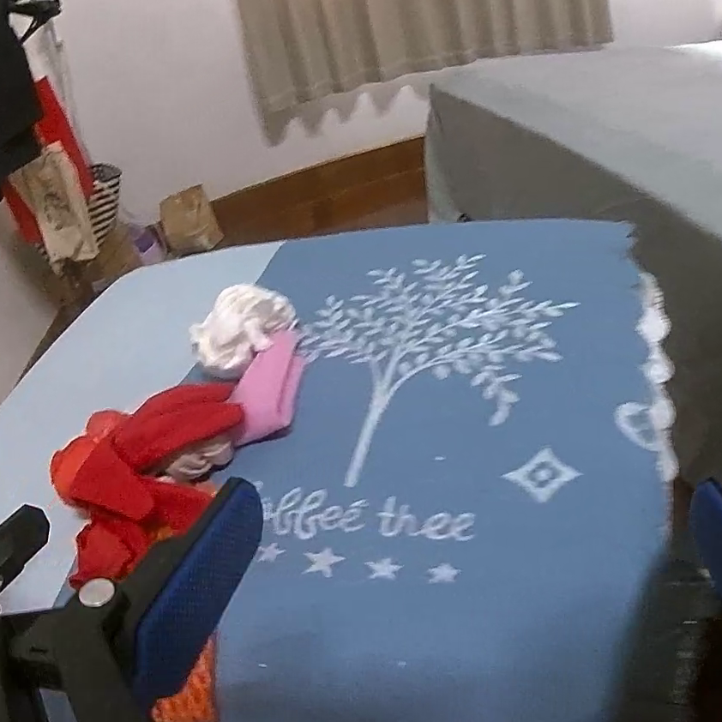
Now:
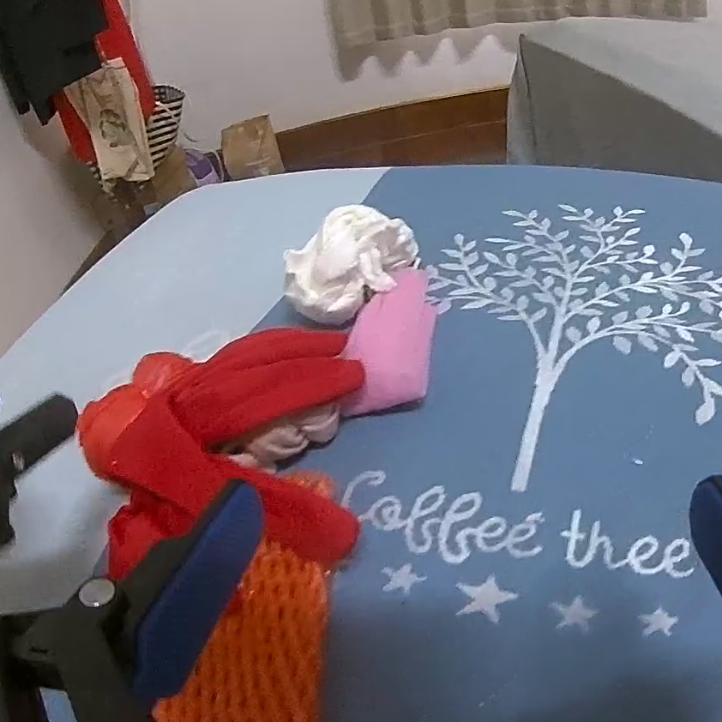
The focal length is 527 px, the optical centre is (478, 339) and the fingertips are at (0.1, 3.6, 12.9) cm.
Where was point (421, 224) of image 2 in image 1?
[300, 291]
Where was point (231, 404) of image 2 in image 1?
[151, 441]
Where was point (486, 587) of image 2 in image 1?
[324, 554]
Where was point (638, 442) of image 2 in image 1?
[445, 444]
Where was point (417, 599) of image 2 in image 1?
[278, 565]
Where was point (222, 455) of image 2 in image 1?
[150, 478]
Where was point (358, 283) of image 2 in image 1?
[245, 345]
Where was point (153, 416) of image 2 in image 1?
[101, 454]
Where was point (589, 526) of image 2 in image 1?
[399, 507]
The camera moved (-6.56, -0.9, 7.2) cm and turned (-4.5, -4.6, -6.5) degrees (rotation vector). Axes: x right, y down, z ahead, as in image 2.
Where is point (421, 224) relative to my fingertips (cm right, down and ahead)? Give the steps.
In image 1: (300, 291)
Lens distortion: too large to triangulate
Depth ≈ 35.4 cm
Right of the camera ≈ -3.9 cm
Down from the camera ≈ -7.9 cm
From the fingertips = (right, down, depth) − fingertips = (-3.9, -7.9, 35.4) − (0.1, 3.6, 12.9) = (-4.0, -11.5, 22.5) cm
Between the fingers? no
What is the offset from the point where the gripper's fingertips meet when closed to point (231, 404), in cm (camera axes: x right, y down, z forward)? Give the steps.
In image 1: (151, 441)
Lens distortion: too large to triangulate
Depth ≈ 18.3 cm
Right of the camera ≈ -9.4 cm
Down from the camera ≈ 2.5 cm
From the fingertips = (right, down, depth) − fingertips = (-9.4, 2.5, 18.3) − (0.1, 3.6, 12.9) = (-9.5, -1.1, 5.4) cm
Between the fingers? no
